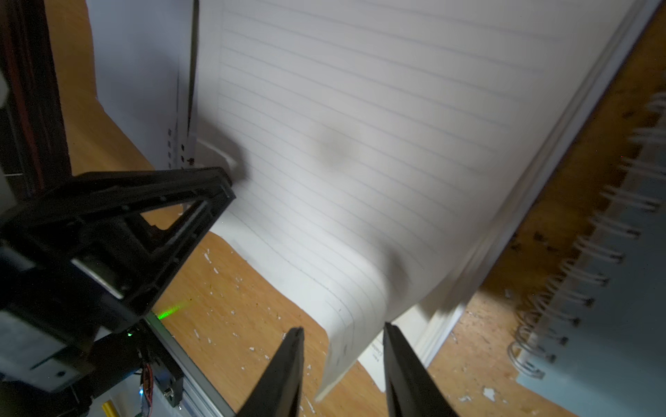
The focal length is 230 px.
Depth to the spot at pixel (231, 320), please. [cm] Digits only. 22
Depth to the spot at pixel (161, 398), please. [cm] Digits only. 36
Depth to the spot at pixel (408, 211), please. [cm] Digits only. 11
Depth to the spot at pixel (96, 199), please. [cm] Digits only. 10
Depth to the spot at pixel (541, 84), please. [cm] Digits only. 8
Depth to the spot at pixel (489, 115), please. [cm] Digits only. 9
